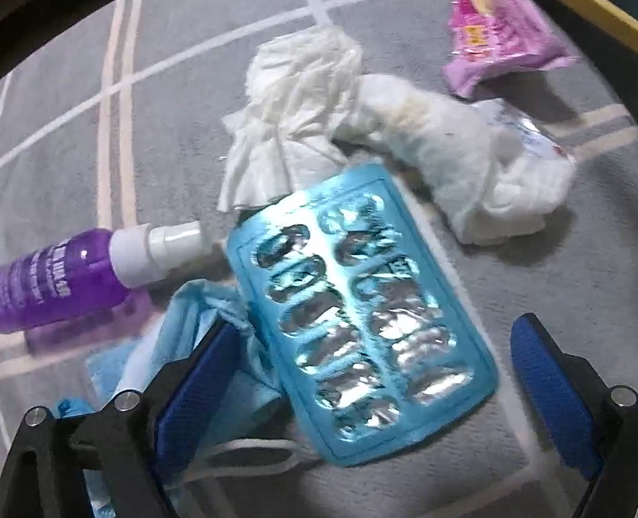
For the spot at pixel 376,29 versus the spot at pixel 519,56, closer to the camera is the spot at pixel 519,56.
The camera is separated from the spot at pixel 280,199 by 13.8 centimetres.
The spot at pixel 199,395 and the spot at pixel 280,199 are 7.8 centimetres apart.
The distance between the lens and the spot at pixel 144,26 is 18.4 centimetres.
